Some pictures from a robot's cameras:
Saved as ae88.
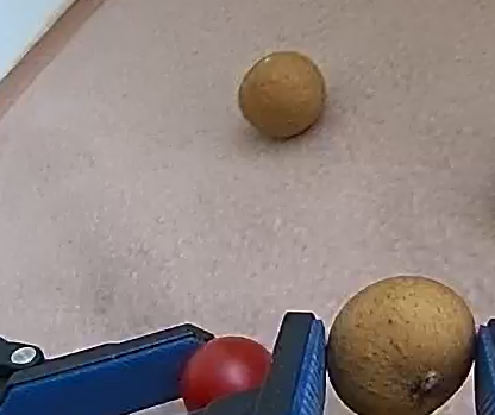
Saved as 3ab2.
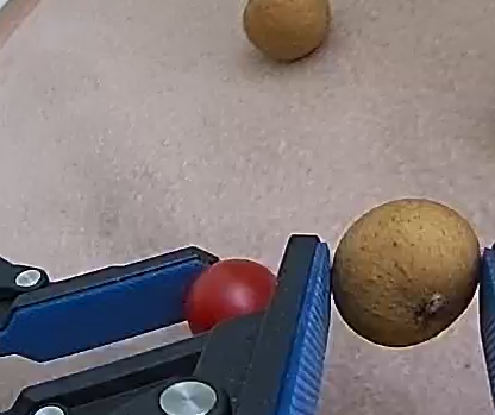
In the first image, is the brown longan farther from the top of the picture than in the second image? yes
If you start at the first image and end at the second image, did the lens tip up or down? down
